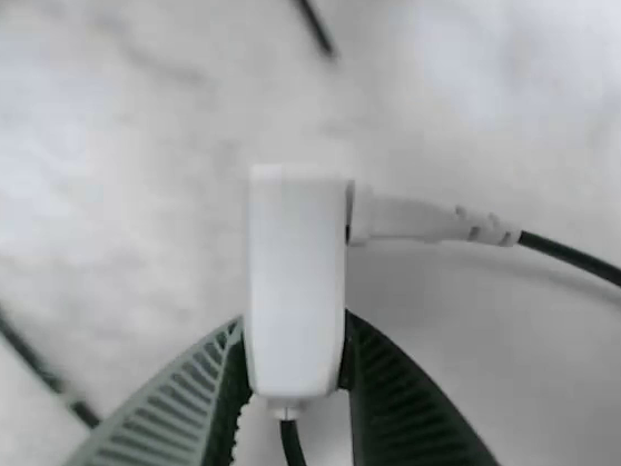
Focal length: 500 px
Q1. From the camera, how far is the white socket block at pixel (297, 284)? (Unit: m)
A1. ~0.109 m

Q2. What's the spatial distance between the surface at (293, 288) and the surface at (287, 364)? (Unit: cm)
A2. ~1.6 cm

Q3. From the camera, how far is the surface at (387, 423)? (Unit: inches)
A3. ~3.7 in

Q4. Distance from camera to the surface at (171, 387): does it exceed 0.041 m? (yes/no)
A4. Yes

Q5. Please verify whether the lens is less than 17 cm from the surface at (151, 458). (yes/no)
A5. Yes

